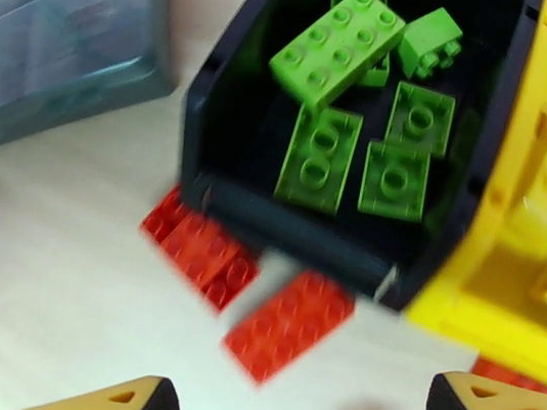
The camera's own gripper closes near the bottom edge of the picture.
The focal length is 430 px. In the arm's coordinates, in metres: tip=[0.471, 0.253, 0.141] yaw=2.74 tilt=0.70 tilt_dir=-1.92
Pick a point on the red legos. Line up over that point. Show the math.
Red legos: at (288, 324)
Going straight down, the gripper lands at: (312, 337)
Gap right in the image ~ -0.011 m
Gap up in the image ~ 0.006 m
Image right, in the arm's axes = (cos(yaw), sin(yaw)) = (cos(2.74), sin(2.74)) = (-0.920, 0.391)
Image up, in the arm's axes = (-sin(yaw), cos(yaw)) = (-0.391, -0.920)
Move = gap right * image right + gap up * image up = -0.011 * (-0.920, 0.391) + 0.006 * (-0.391, -0.920) = (0.008, -0.010) m
New position = tip + move = (0.471, 0.253) + (0.008, -0.010) = (0.479, 0.243) m
Length of the move = sqrt(0.008**2 + (-0.010)**2) = 0.013 m
Already lined up (within 0.02 m)? 0.013 < 0.02, so yes
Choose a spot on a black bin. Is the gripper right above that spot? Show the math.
Black bin: at (283, 227)
Going straight down, the gripper lands at: (312, 337)
Gap right in the image ~ -0.011 m
Gap up in the image ~ 0.052 m
Image right, in the arm's axes = (cos(yaw), sin(yaw)) = (cos(2.74), sin(2.74)) = (-0.920, 0.391)
Image up, in the arm's axes = (-sin(yaw), cos(yaw)) = (-0.391, -0.920)
Move = gap right * image right + gap up * image up = -0.011 * (-0.920, 0.391) + 0.052 * (-0.391, -0.920) = (-0.010, -0.052) m
New position = tip + move = (0.471, 0.253) + (-0.010, -0.052) = (0.461, 0.201) m
Length of the move = sqrt((-0.010)**2 + (-0.052)**2) = 0.053 m
Lined up (within 0.02 m)? 0.053 >= 0.02, so no
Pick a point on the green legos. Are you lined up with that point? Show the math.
Green legos: at (339, 48)
Going straight down, the gripper lands at: (312, 337)
Gap right in the image ~ 0.015 m
Gap up in the image ~ 0.133 m
Image right, in the arm's axes = (cos(yaw), sin(yaw)) = (cos(2.74), sin(2.74)) = (-0.920, 0.391)
Image up, in the arm's axes = (-sin(yaw), cos(yaw)) = (-0.391, -0.920)
Move = gap right * image right + gap up * image up = 0.015 * (-0.920, 0.391) + 0.133 * (-0.391, -0.920) = (-0.066, -0.116) m
New position = tip + move = (0.471, 0.253) + (-0.066, -0.116) = (0.405, 0.137) m
Length of the move = sqrt((-0.066)**2 + (-0.116)**2) = 0.133 m
Lined up (within 0.02 m)? 0.133 >= 0.02, so no
